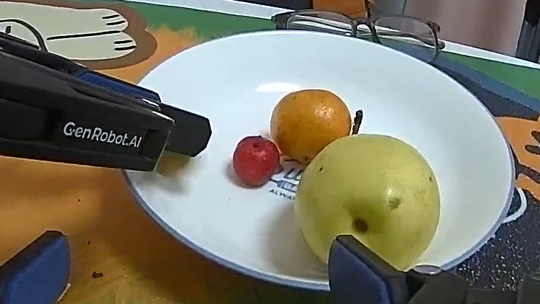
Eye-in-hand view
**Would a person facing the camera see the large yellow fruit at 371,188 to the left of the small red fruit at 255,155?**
yes

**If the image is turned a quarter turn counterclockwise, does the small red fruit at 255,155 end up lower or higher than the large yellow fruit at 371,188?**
lower

